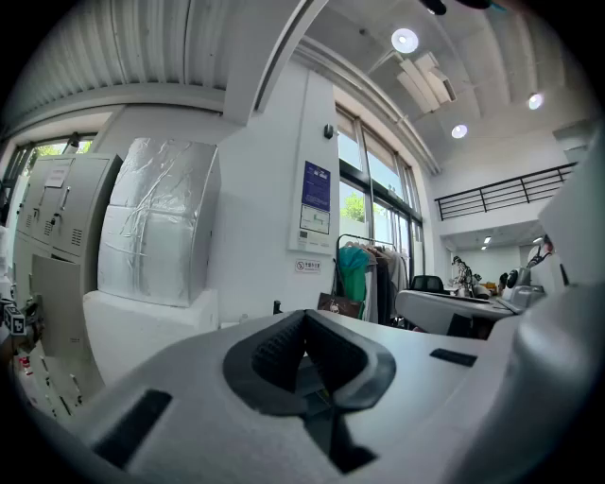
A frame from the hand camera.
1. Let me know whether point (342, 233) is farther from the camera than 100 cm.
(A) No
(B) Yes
B
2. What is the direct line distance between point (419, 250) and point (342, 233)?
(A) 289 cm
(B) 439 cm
A
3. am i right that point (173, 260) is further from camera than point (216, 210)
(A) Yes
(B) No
B
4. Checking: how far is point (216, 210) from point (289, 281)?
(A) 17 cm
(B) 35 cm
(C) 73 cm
C
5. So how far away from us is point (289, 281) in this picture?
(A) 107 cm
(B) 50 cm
A
